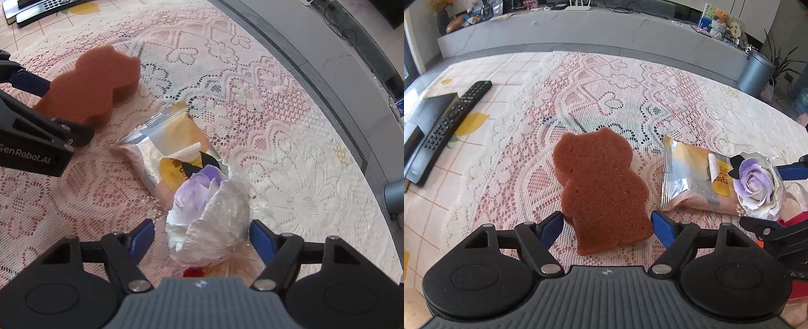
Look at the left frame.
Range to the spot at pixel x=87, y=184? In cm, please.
16

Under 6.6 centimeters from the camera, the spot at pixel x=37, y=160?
no

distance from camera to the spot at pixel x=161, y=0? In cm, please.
30

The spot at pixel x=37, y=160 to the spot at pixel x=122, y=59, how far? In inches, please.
5

